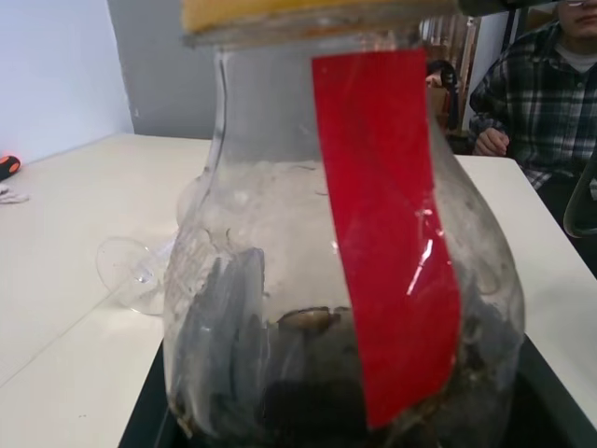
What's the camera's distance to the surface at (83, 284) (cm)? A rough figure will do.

Approximately 32 cm.

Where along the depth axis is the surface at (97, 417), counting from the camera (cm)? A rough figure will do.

It's 21 cm away.

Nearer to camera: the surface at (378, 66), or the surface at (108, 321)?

That's the surface at (378, 66).

